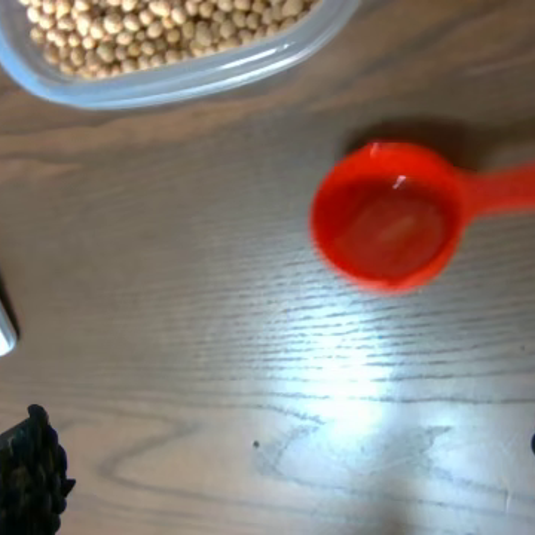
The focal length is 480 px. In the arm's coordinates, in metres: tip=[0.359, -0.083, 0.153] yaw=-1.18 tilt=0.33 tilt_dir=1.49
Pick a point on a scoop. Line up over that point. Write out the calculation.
Scoop: pixel (397, 202)
Going straight down, the gripper lands at: (374, 258)
Gap right in the image ≈ 0.008 m
Gap up in the image ≈ 0.026 m
Image right, in the arm's axes = (cos(yaw), sin(yaw)) = (cos(-1.18), sin(-1.18)) = (0.381, -0.925)
Image up, in the arm's axes = (-sin(yaw), cos(yaw)) = (0.925, 0.381)
Move = gap right * image right + gap up * image up = 0.008 * (0.381, -0.925) + 0.026 * (0.925, 0.381) = (0.027, 0.003) m
Goal = tip + move = (0.359, -0.083) + (0.027, 0.003) = (0.386, -0.080) m
Distance to move = sqrt(0.027^2 + 0.003^2) = 0.027 m
Lined up to begin with (within 0.02 m)? 0.027 >= 0.02, so no
